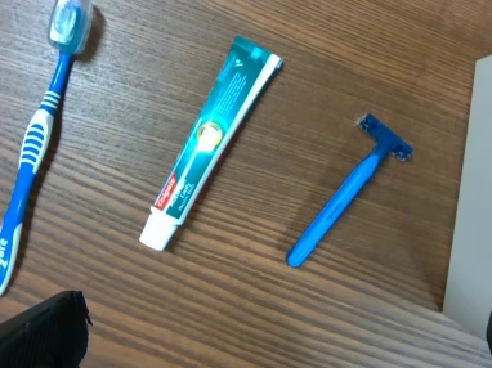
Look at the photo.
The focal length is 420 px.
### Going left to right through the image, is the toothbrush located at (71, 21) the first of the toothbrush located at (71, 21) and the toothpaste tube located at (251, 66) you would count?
yes

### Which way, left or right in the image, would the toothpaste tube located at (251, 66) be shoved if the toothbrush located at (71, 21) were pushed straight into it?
right

